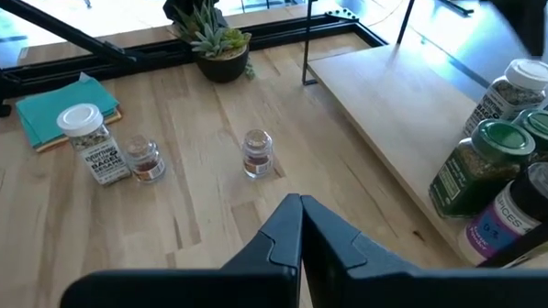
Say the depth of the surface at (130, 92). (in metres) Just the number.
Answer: 0.539
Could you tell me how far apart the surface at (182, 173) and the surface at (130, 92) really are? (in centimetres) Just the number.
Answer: 23.0
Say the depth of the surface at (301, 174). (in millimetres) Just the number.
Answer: 415
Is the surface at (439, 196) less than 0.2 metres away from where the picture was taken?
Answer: No.
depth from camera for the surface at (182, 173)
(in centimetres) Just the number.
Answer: 41.5
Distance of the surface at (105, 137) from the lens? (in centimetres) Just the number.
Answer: 35.2
